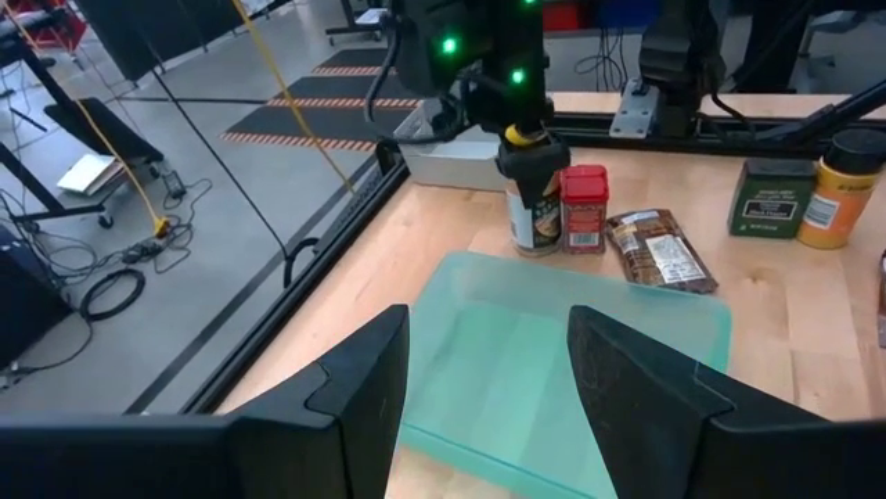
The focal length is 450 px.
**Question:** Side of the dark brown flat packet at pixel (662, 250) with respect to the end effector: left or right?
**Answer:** Right

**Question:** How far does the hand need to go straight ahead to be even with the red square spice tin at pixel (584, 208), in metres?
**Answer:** 0.359 m

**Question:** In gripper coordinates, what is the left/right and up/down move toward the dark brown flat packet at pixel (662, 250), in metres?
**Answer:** 0.221 m right and 0.105 m down

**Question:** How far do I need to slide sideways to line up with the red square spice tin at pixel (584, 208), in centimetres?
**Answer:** 13.3 cm right

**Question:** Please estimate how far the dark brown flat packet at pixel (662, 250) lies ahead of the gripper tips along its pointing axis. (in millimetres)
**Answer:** 359 mm

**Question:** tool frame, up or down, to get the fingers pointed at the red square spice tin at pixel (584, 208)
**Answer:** Down

